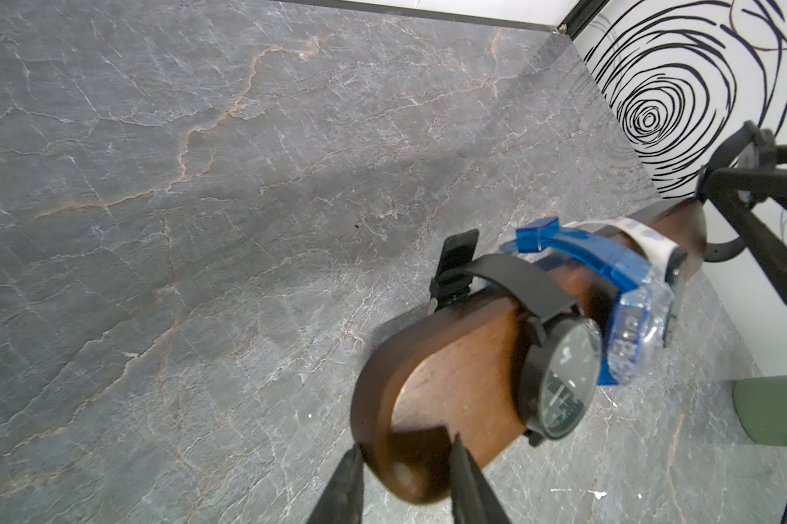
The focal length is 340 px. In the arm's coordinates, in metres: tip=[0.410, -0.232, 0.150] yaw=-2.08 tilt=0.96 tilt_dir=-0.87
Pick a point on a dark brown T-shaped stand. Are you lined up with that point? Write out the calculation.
Dark brown T-shaped stand: pixel (436, 383)
Going straight down, the gripper lands at: (405, 462)
Error right in the image: about 0.003 m
Error up in the image: about 0.019 m
Image right, in the arm's axes = (cos(yaw), sin(yaw)) = (cos(-2.08), sin(-2.08)) = (-0.487, -0.873)
Image up, in the arm's axes = (-sin(yaw), cos(yaw)) = (0.873, -0.487)
Move = error right * image right + error up * image up = 0.003 * (-0.487, -0.873) + 0.019 * (0.873, -0.487) = (0.015, -0.012) m
New position = tip + move = (0.410, -0.232) + (0.015, -0.012) = (0.425, -0.244) m
Length of the move = sqrt(0.015^2 + (-0.012)^2) = 0.019 m
Lined up (within 0.02 m)? 0.019 < 0.02, so yes
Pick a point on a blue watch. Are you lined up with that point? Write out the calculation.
Blue watch: pixel (643, 304)
Going straight down, the gripper lands at: (405, 462)
Error right in the image: about 0.080 m
Error up in the image: about 0.046 m
Image right, in the arm's axes = (cos(yaw), sin(yaw)) = (cos(-2.08), sin(-2.08)) = (-0.487, -0.873)
Image up, in the arm's axes = (-sin(yaw), cos(yaw)) = (0.873, -0.487)
Move = error right * image right + error up * image up = 0.080 * (-0.487, -0.873) + 0.046 * (0.873, -0.487) = (0.001, -0.092) m
New position = tip + move = (0.410, -0.232) + (0.001, -0.092) = (0.411, -0.324) m
Length of the move = sqrt(0.001^2 + (-0.092)^2) = 0.092 m
Lined up (within 0.02 m)? 0.092 >= 0.02, so no
